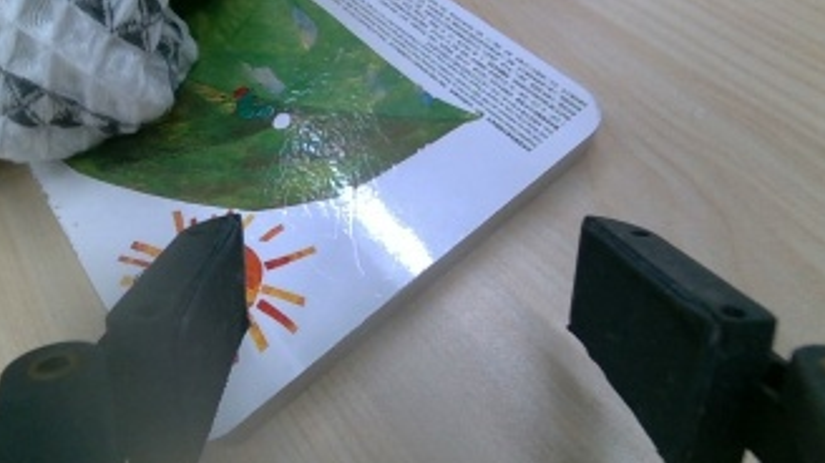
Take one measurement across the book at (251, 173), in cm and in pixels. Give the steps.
Real size ≈ 12.6 cm
Endpoints: (100, 298), (456, 5)
Apparent size = √((456 − 100)² + (298 − 5)²) = 461 px
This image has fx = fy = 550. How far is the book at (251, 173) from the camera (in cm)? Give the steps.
Distance = focal length × real size ÷ apparent size = 550 × 12.6 ÷ 461 = 15.0 cm
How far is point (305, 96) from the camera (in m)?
0.152
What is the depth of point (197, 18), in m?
0.175
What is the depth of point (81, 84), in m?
0.132
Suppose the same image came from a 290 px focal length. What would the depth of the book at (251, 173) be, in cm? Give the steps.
Distance = focal length × real size ÷ apparent size = 290 × 12.6 ÷ 461 = 7.9 cm
